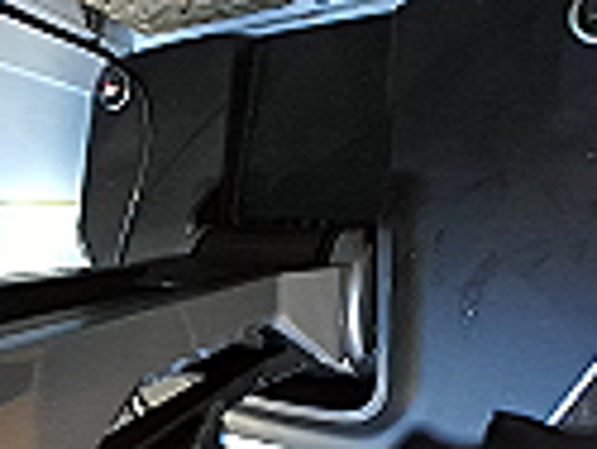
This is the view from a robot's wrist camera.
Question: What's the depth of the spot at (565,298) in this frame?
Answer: about 13.7 in

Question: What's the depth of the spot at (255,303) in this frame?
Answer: about 9.1 in

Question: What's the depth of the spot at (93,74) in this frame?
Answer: about 27.3 in

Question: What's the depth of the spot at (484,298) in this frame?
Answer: about 14.6 in

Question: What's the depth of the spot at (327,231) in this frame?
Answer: about 14.4 in

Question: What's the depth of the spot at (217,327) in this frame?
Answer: about 7.7 in

